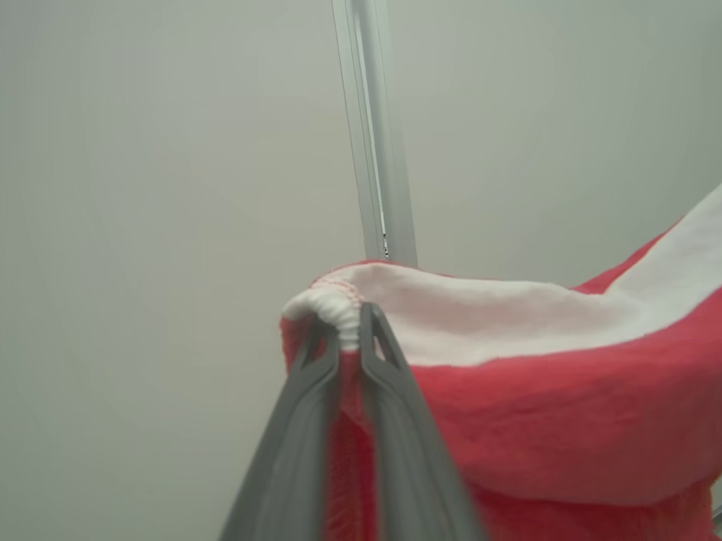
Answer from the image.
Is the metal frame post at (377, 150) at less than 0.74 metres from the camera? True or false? True.
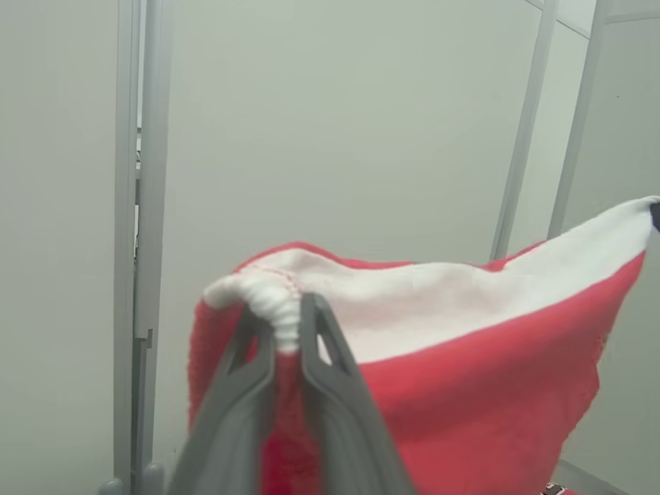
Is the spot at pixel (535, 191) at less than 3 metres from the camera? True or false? True.
